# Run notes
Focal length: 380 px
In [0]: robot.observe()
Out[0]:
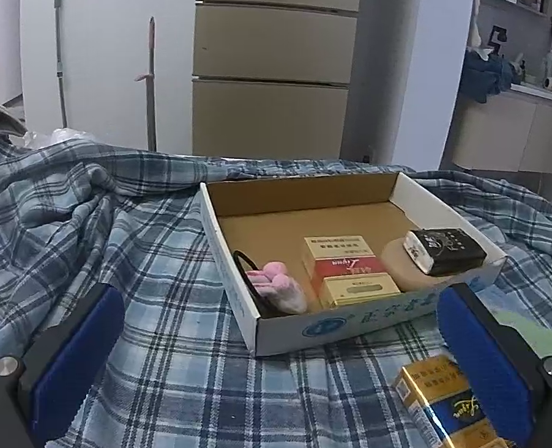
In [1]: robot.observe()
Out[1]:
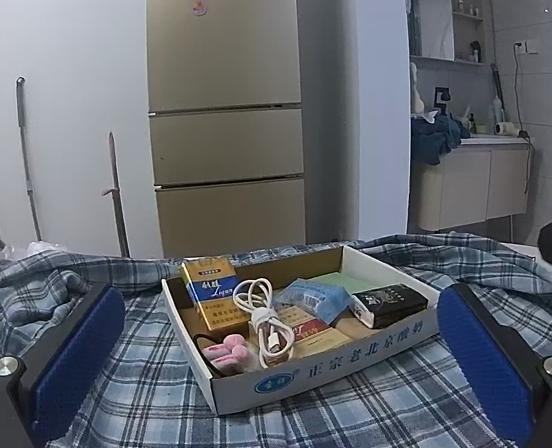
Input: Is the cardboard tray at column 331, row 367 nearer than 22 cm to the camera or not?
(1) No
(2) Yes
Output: 1
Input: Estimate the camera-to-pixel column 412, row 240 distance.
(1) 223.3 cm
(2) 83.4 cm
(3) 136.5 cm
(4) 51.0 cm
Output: 4
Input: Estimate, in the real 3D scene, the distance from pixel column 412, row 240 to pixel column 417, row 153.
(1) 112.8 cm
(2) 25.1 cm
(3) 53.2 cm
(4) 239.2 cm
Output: 1
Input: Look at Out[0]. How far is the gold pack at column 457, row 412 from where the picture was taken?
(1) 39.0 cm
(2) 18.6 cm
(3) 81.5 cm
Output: 2
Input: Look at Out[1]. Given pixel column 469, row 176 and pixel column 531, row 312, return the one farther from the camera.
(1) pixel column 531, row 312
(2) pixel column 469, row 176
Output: 2
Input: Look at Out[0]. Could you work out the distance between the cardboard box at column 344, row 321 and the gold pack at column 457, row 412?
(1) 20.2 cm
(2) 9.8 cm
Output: 2
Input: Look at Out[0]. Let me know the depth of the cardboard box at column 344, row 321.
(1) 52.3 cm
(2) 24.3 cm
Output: 2
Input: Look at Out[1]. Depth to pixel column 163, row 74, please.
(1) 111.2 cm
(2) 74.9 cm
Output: 1
